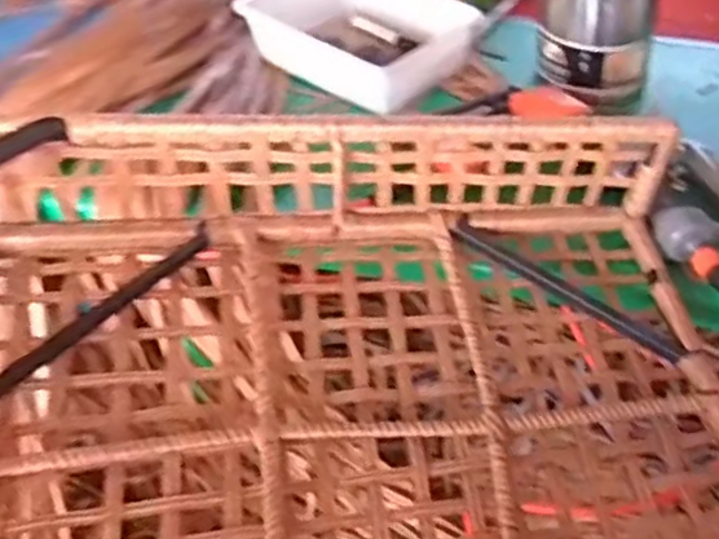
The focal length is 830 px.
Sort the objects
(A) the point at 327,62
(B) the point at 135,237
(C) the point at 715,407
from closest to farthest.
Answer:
(C) the point at 715,407, (B) the point at 135,237, (A) the point at 327,62

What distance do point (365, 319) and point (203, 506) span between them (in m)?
0.218

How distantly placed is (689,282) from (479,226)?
22.3 cm

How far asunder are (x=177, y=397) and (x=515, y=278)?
1.073ft

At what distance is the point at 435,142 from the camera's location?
0.752m

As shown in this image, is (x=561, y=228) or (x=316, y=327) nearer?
(x=316, y=327)

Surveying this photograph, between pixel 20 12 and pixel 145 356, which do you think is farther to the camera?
pixel 20 12

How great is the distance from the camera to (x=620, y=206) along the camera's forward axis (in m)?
0.856

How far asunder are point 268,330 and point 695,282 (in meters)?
0.420

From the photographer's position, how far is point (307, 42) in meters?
1.086

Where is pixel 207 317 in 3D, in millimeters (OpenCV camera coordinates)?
(-131, 44, 765)

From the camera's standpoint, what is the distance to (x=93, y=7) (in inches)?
52.28

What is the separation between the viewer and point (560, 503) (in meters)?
0.632

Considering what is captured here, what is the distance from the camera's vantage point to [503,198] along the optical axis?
0.833 meters

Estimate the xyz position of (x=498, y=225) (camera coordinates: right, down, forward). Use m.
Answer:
(0.140, -0.044, 0.828)

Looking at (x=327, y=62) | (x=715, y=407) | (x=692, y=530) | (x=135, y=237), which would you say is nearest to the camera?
(x=692, y=530)

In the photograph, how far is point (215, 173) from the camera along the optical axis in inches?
30.06

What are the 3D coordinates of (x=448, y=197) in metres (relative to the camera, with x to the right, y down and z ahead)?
(0.089, -0.071, 0.829)

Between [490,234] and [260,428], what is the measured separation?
0.307 meters

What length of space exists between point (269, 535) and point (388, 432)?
4.86 inches

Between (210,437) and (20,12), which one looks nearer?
(210,437)

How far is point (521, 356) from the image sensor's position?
2.408ft

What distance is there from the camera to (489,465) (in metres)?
0.636
